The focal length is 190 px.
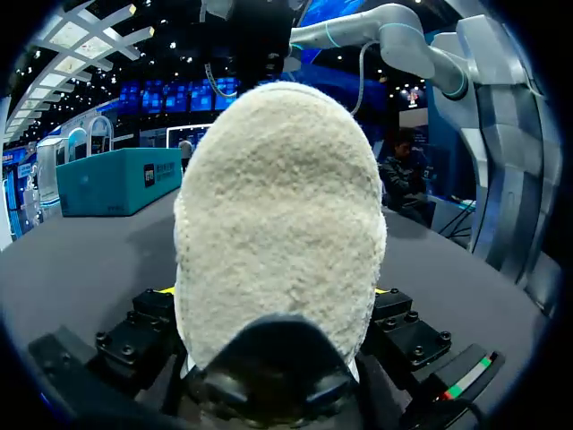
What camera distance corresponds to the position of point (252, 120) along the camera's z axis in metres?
0.052

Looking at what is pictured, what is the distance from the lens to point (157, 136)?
153.99 inches

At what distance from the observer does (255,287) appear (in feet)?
0.165

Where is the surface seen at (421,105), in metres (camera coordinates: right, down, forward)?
(2.706, -2.118, 2.445)

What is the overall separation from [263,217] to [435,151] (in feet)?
7.609

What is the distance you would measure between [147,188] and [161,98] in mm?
5172

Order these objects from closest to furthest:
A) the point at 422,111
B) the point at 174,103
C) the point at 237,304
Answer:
the point at 237,304 < the point at 422,111 < the point at 174,103

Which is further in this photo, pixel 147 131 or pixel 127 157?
pixel 147 131

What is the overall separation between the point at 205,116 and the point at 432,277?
5.142 metres

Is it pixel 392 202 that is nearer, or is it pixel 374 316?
pixel 374 316

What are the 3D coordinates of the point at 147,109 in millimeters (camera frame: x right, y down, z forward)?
(-3562, -2791, 3512)

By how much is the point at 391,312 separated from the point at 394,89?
440.4cm

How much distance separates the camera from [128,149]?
271mm

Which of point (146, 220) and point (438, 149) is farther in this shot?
point (438, 149)

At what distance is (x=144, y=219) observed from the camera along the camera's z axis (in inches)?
11.57

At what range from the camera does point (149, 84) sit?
3.207m

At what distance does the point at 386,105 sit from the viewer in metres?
2.852

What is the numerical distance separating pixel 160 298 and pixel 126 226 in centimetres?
29.2

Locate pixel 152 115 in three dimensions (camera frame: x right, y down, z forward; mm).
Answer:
(-3394, -2629, 3631)

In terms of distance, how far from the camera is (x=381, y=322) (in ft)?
0.195

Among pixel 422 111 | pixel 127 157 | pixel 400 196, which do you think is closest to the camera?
pixel 127 157

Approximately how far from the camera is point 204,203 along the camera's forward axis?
54 millimetres

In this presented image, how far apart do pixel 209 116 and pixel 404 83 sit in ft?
15.191
